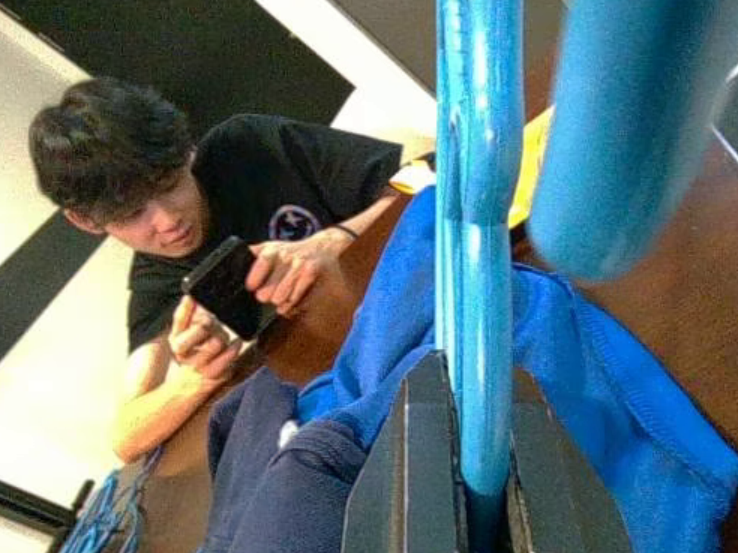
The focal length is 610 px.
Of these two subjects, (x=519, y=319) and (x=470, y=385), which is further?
(x=519, y=319)

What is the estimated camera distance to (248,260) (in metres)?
0.649

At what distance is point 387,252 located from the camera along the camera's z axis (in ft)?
1.003

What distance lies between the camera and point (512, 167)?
0.237 feet

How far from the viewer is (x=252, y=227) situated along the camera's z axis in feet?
3.141

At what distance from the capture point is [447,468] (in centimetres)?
7.3

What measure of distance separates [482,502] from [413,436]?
12 mm

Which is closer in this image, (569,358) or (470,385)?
(470,385)

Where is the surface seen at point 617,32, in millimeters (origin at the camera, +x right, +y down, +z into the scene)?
(26, -25, 61)

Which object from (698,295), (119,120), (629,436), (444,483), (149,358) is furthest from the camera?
(149,358)

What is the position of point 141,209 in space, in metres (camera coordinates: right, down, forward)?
(-0.300, -0.090, 0.825)

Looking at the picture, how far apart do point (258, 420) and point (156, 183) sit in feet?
1.847

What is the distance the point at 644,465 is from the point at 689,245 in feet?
0.338

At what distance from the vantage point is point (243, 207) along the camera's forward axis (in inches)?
37.28

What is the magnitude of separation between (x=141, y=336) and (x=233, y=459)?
2.328ft

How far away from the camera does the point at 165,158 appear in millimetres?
803

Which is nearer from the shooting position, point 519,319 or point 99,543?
point 519,319

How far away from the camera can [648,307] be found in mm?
226

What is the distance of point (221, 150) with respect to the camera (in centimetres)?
92.8

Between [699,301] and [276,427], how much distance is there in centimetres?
21.3

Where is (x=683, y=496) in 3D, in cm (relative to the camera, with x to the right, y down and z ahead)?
(8.3, 5.8, 15.2)

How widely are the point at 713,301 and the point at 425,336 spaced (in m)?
0.107

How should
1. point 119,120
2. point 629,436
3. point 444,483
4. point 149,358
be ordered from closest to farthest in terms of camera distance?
point 444,483 < point 629,436 < point 119,120 < point 149,358
